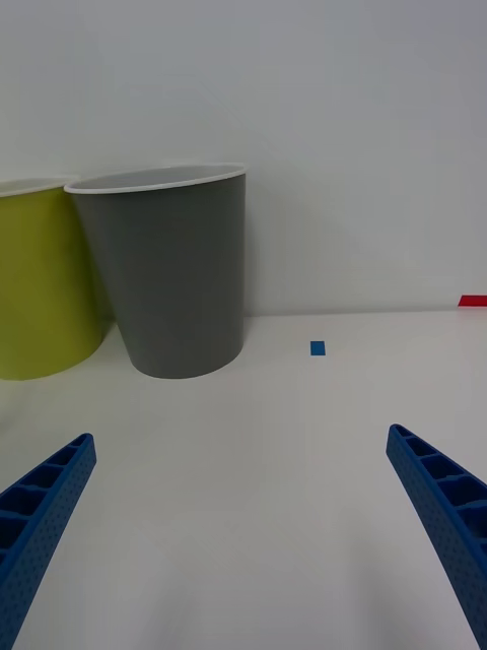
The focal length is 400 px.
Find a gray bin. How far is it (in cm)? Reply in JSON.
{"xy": [171, 262], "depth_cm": 42.1}
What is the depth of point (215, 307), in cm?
46.7
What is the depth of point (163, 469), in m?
0.38
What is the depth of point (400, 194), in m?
0.51
